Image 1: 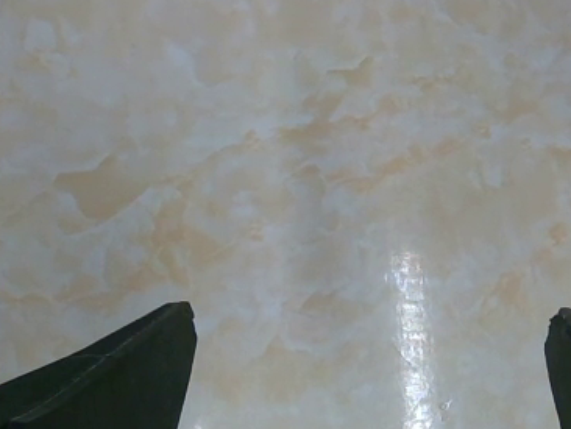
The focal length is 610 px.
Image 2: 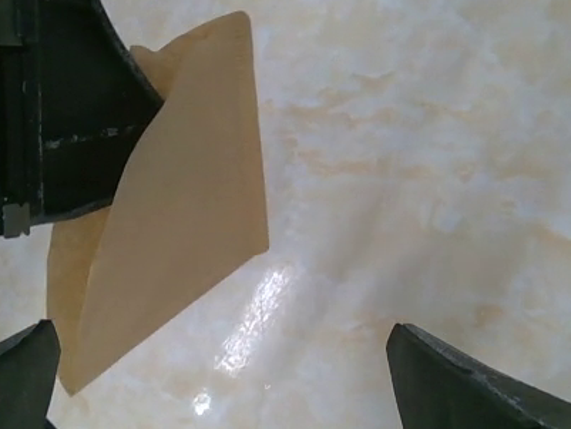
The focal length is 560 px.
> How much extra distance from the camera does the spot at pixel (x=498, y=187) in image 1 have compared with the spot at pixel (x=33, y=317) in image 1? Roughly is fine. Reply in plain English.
Something like 5 centimeters.
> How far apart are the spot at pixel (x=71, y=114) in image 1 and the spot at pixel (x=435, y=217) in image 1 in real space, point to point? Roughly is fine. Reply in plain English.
Estimated: 20 centimeters.
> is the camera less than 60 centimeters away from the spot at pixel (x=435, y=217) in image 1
yes
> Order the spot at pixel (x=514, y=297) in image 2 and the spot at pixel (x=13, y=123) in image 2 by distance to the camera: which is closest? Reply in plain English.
The spot at pixel (x=13, y=123) in image 2, it seems.
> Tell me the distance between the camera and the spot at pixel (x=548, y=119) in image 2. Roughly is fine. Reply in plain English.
Looks like 31 centimeters.
